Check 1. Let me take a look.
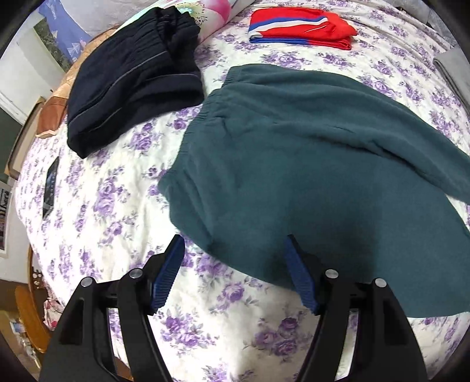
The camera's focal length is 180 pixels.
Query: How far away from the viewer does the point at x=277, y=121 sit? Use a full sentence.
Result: From the viewpoint of this photo, the point at x=277, y=121 is 16.7 centimetres away.
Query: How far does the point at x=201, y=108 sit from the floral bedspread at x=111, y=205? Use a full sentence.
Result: The 3D distance between the floral bedspread at x=111, y=205 and the point at x=201, y=108 comes to 16.4 centimetres.
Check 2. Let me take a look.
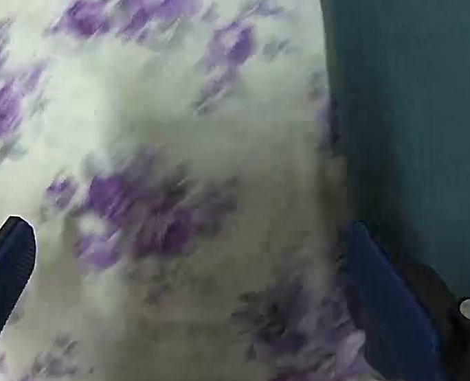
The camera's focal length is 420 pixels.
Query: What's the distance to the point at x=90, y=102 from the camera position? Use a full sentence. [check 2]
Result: From the lens, the point at x=90, y=102 is about 14.9 centimetres away.
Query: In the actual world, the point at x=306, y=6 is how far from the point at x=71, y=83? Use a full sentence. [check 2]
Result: Going straight from the point at x=306, y=6 to the point at x=71, y=83 covers 10.3 centimetres.
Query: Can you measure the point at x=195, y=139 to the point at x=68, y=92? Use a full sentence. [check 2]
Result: A straight line from the point at x=195, y=139 to the point at x=68, y=92 would be 5.2 centimetres long.
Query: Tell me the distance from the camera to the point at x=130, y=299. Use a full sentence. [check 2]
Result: Relative to the camera, the point at x=130, y=299 sits at a depth of 14.4 centimetres.
